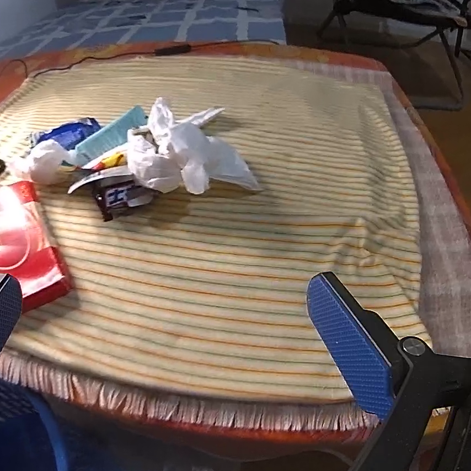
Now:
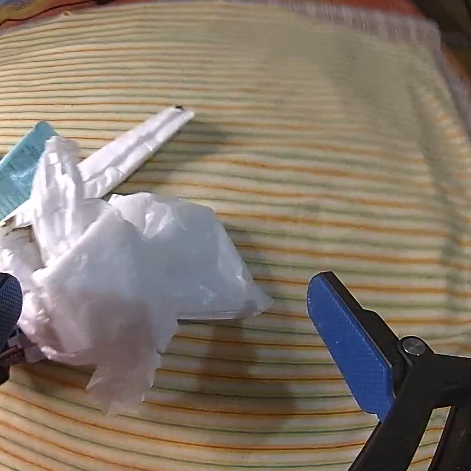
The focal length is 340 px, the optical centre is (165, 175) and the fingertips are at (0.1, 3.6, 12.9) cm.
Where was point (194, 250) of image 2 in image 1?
[222, 155]
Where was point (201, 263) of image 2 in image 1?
[225, 161]
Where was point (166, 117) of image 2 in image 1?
[209, 110]
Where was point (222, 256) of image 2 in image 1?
[237, 160]
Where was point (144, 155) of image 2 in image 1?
[197, 125]
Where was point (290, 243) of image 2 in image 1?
[273, 168]
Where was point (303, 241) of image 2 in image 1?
[281, 168]
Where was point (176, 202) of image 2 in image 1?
[214, 136]
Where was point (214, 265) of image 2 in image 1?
[233, 162]
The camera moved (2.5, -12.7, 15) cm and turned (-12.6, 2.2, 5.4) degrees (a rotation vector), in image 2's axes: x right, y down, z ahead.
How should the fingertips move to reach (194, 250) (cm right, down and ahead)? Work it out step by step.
Match in image 1: (222, 155)
Lens distortion: small
Without the rotation = (222, 155) rotated by (12.6, -2.2, -5.4) degrees = (205, 73)
Parallax in y = 73 - 250 = -177 px
Pixels from centre = 73 - 175 = -102 px
Depth = (focal length × move down - pixels from centre × move ahead) / parallax = (340 × (-12.7) - (-102) × 15) / (-177) = (-4318 - (-1530)) / (-177) = -2788 / (-177) = 15.8 cm
Right of the camera = (x - centre x) × depth / focal length = (194 - 165) × 15.8 / 340 = 1.3 cm
Down from the camera = (y - centre y) × depth / focal length = (250 - 175) × 15.8 / 340 = 3.5 cm
Offset = (right, down, depth) - fingertips = (1.3, 3.5, 15.8) - (0.1, 3.6, 12.9) = (1.2, -0.1, 2.9) cm
Would the fingertips close on that exact spot? no
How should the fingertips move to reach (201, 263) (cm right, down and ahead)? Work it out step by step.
Match in image 1: (225, 161)
Lens distortion: small
Without the rotation = (225, 161) rotated by (12.6, -2.2, -5.4) degrees = (208, 79)
Parallax in y = 79 - 263 = -184 px
Pixels from centre = 79 - 175 = -96 px
Depth = (focal length × move down - pixels from centre × move ahead) / parallax = (340 × (-12.7) - (-96) × 15) / (-184) = (-4318 - (-1440)) / (-184) = -2878 / (-184) = 15.6 cm
Right of the camera = (x - centre x) × depth / focal length = (201 - 165) × 15.6 / 340 = 1.7 cm
Down from the camera = (y - centre y) × depth / focal length = (263 - 175) × 15.6 / 340 = 4.0 cm
Offset = (right, down, depth) - fingertips = (1.7, 4.0, 15.6) - (0.1, 3.6, 12.9) = (1.6, 0.4, 2.7) cm
Would the fingertips close on that exact spot? no
